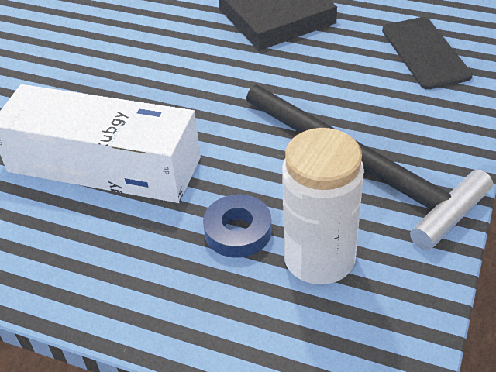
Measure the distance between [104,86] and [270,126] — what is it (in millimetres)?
230

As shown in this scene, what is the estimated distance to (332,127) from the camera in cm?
83.5

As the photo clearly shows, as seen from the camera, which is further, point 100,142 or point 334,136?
point 100,142

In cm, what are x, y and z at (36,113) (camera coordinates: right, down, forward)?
(-23.2, -7.9, 80.1)

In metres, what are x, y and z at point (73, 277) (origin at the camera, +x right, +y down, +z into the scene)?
(-0.175, 0.092, 0.734)

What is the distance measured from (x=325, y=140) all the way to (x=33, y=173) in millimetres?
367

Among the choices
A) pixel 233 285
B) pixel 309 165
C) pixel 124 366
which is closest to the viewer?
pixel 309 165

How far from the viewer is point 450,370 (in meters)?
0.643

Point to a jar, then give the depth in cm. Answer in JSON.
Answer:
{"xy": [322, 204], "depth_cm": 62.5}

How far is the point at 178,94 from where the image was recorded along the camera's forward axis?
0.927 m

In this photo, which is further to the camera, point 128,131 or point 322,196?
point 128,131

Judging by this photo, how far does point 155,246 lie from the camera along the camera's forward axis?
757 millimetres

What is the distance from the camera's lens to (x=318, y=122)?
839mm

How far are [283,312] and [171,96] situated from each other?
1.156ft

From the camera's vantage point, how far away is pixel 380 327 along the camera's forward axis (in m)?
0.677

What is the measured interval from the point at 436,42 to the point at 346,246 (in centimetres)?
40.8

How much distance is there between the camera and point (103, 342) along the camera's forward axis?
0.681 meters

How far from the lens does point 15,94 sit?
82.7cm
